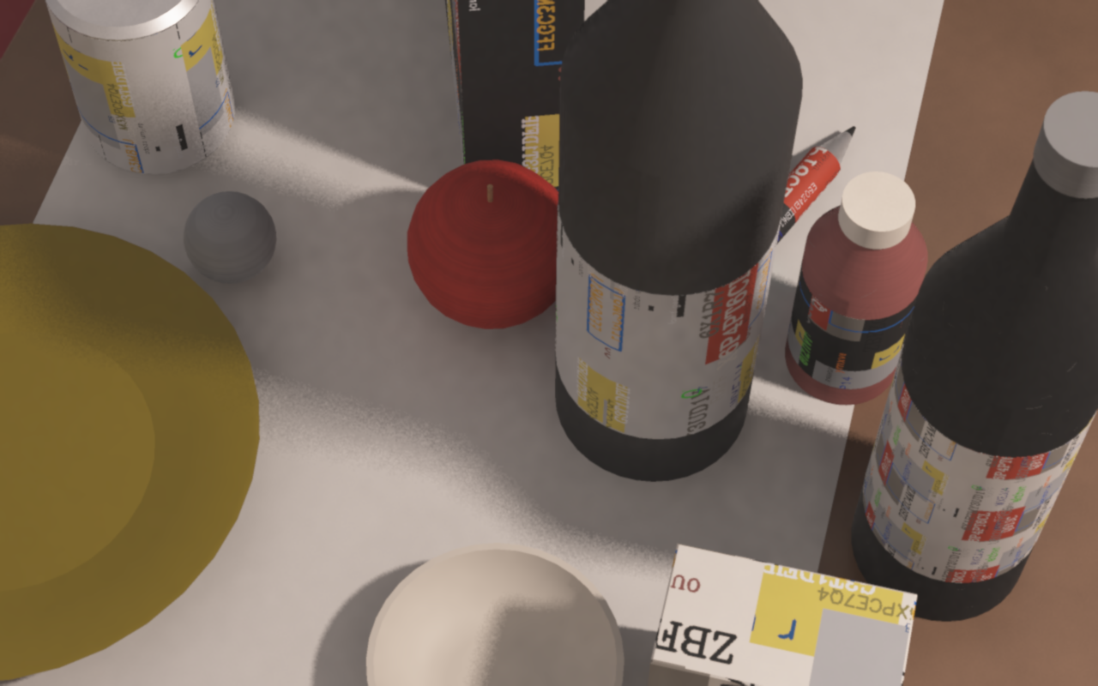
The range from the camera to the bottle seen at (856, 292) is 89.3cm.
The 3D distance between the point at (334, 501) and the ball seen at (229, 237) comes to 13.1cm.
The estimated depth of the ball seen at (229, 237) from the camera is 96.7cm.
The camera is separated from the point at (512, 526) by 93.6cm.
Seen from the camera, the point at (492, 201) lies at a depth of 93.9cm.
